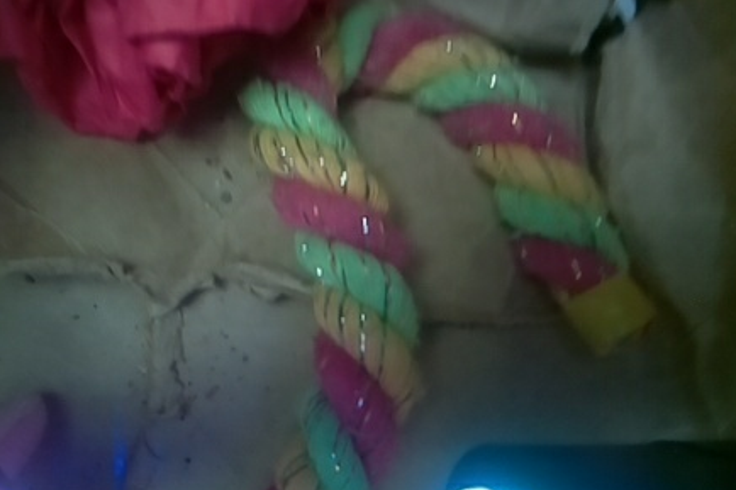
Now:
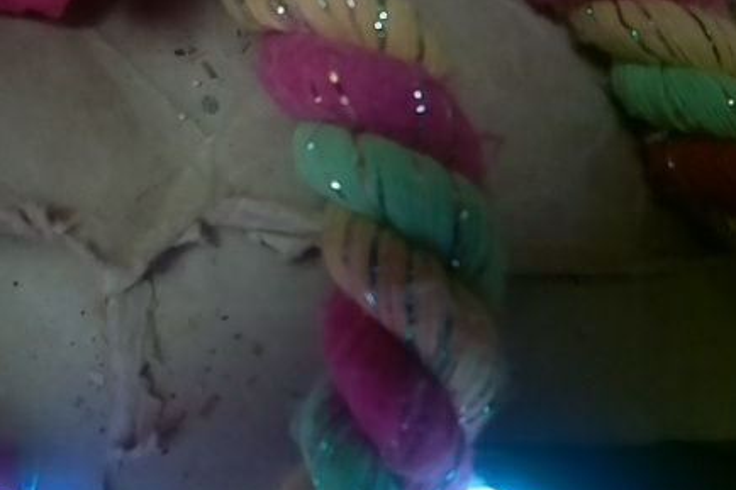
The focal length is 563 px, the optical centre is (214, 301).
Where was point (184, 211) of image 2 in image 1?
[204, 267]
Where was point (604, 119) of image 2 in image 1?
[487, 220]
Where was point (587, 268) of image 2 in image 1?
[466, 319]
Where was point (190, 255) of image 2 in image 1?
[206, 295]
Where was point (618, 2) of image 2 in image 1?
[495, 146]
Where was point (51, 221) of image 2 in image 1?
[125, 272]
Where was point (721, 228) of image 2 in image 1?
[556, 298]
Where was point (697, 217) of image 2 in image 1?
[544, 290]
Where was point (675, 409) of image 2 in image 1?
[523, 417]
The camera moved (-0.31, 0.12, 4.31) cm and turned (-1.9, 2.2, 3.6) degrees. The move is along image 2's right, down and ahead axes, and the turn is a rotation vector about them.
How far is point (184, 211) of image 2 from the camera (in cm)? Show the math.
In image 1: (204, 267)
Lens distortion: small
Without the rotation = (204, 267) rotated by (1.9, -2.2, -3.6) degrees = (180, 250)
Disparity in y = 250 - 211 = 39 px
Pixels from centre = 250 - 301 = -51 px
Depth = (focal length · move down - pixels from centre · move ahead) / disparity = (563 · 0.12 - (-51) · 4.31) / 39 = (67.56 - (-219.81)) / 39 = 287.37 / 39 = 7.4 cm
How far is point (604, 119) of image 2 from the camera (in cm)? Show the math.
In image 1: (487, 220)
Lens distortion: too large to triangulate
Estimated depth ≈ 7.6 cm
